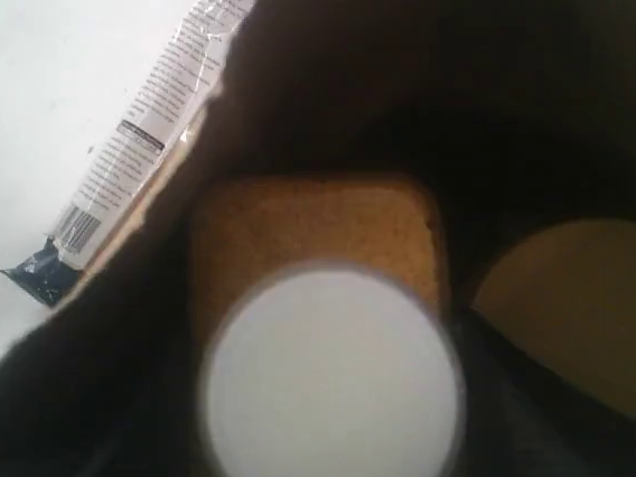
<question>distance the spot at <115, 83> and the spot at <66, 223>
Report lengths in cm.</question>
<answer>9.8 cm.</answer>
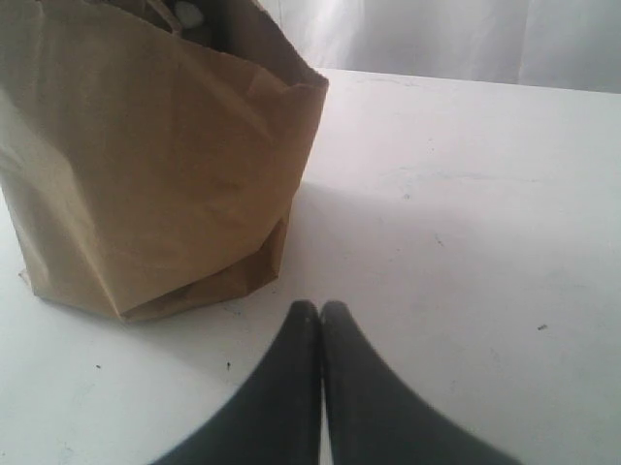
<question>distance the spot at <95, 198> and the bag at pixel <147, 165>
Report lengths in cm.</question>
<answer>3.7 cm.</answer>
